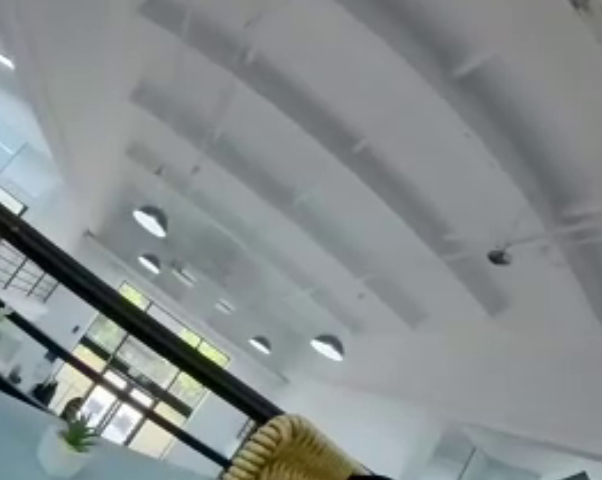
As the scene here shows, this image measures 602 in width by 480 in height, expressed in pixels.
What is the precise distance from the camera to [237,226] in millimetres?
5936

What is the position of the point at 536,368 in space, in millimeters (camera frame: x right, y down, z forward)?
(2715, 1298, 3519)

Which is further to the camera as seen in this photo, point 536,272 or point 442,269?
point 442,269

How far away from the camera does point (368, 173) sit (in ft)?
12.768

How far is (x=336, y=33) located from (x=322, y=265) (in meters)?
3.485

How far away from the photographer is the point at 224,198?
547.5 cm

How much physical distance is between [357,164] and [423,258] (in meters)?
1.505

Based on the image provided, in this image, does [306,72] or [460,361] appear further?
[460,361]

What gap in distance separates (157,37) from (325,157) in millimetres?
2333

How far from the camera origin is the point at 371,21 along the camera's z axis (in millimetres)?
2478

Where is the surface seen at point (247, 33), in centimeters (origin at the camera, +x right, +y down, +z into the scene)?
(-43.9, -200.6, 320.6)

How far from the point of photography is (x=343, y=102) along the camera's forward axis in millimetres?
3465

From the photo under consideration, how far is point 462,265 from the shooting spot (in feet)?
13.811

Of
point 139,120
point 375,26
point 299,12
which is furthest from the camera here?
point 139,120

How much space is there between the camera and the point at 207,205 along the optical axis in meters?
5.764

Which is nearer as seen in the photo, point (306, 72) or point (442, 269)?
point (306, 72)

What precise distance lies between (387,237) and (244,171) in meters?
2.077

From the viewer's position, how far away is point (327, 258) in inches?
214.69

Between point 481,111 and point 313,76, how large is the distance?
1.540 metres

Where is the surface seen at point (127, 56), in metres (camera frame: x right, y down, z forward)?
(-1.979, -2.350, 3.802)

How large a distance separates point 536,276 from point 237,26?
396.8 cm

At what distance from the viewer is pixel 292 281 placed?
6.376m

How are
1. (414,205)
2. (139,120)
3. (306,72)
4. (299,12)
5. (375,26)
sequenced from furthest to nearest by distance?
(139,120), (414,205), (306,72), (299,12), (375,26)
